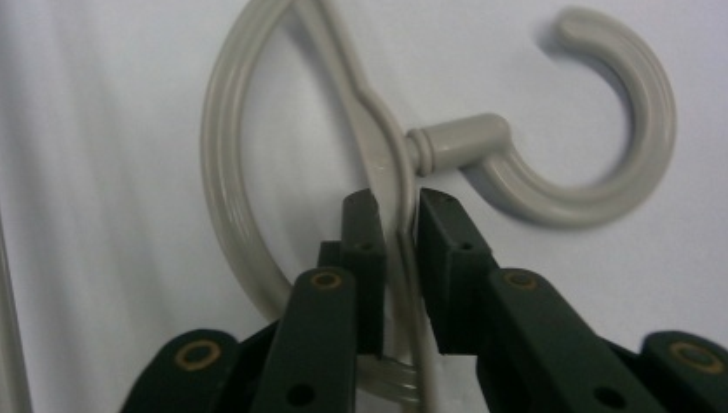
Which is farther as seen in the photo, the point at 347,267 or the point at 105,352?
the point at 105,352

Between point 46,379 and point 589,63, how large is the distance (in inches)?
7.44

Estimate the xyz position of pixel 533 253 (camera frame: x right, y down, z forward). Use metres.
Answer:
(0.051, 0.014, 0.114)

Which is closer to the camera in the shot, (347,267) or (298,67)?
(347,267)

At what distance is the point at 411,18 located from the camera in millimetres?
119

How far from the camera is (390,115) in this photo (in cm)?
9.4

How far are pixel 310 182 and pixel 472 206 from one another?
49mm

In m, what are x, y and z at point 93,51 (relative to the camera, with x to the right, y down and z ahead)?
(-0.084, -0.048, 0.115)

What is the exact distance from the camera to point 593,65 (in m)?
0.119

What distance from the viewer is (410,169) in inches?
3.66

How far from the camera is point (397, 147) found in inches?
3.64

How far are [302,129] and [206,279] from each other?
5.3 centimetres

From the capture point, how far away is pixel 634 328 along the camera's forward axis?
4.46 inches

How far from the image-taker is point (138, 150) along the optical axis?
0.113m

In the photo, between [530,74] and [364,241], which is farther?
[530,74]

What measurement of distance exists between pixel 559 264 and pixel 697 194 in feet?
0.161

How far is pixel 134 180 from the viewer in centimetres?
11.3

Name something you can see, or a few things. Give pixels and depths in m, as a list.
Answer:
- hook (638,171): 0.116 m
